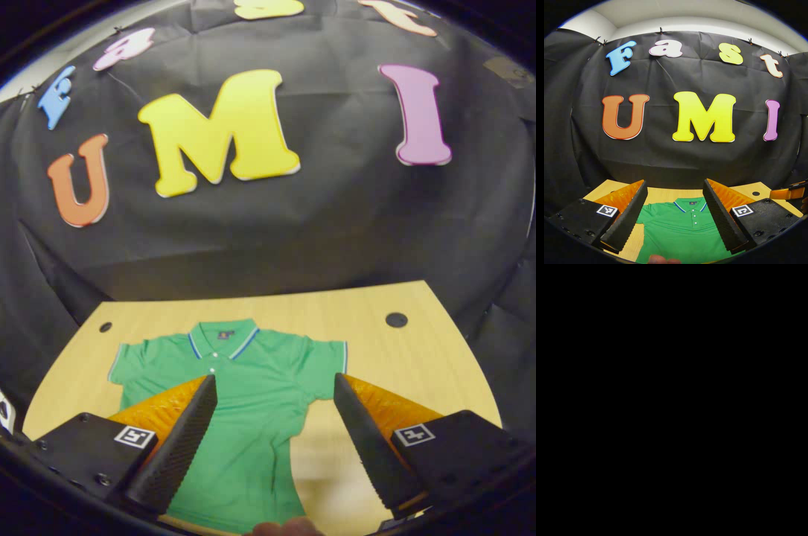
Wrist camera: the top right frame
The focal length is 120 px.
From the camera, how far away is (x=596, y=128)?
24.63 inches

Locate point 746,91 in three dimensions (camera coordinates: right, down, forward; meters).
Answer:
(0.446, -0.299, 0.607)

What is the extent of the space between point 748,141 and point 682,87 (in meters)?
0.533

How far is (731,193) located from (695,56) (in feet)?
2.717

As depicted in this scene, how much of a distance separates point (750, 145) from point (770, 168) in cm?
33.2

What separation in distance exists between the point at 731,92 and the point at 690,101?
0.262 m

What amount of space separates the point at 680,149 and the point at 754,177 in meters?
0.573

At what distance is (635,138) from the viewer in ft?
2.092

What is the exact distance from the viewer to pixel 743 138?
60.9 cm

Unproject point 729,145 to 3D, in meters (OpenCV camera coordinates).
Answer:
(0.306, 0.086, 0.616)

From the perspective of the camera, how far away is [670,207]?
460 mm

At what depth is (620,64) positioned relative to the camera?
2.053 feet

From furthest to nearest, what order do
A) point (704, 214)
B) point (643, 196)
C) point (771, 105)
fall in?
1. point (771, 105)
2. point (704, 214)
3. point (643, 196)

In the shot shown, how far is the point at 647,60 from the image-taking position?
24.40 inches

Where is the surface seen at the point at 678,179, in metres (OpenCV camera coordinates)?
(0.011, 0.323, 0.646)

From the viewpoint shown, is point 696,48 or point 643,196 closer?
point 643,196

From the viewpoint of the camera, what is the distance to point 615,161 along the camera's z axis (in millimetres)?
646

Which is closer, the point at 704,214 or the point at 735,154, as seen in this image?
the point at 704,214

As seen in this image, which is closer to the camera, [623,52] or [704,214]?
[704,214]

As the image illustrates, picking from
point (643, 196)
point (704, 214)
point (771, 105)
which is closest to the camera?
point (643, 196)

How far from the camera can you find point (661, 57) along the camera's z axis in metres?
0.616

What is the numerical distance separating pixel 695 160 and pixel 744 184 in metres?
0.422

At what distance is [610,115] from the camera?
63.2cm
